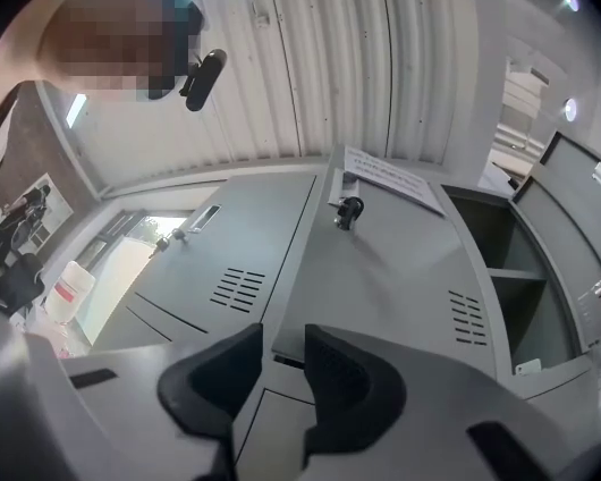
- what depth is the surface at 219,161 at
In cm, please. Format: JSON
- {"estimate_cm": 164.4}
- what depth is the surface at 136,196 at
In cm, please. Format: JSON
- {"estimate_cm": 196.1}
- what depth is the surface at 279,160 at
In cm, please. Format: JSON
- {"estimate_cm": 145.3}
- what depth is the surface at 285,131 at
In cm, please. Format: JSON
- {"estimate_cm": 132.3}
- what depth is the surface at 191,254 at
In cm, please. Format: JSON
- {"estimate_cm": 28.7}
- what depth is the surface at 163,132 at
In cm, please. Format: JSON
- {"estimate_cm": 143.9}
